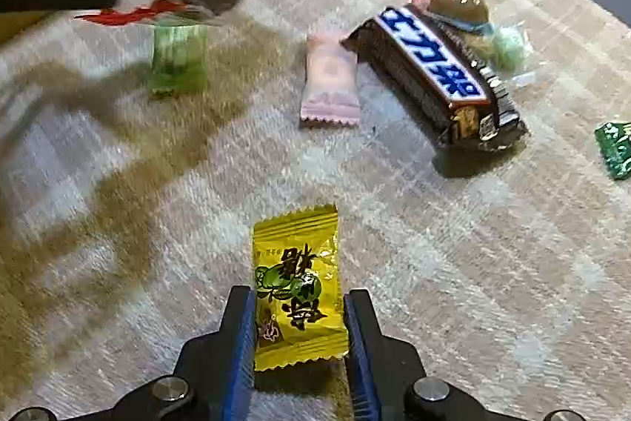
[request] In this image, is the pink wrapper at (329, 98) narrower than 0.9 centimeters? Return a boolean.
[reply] False
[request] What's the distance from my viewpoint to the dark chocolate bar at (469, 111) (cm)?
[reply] 15.0 centimeters.
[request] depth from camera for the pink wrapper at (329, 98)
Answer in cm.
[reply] 16.8 centimeters.
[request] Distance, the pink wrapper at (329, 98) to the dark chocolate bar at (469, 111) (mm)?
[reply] 52 millimeters.
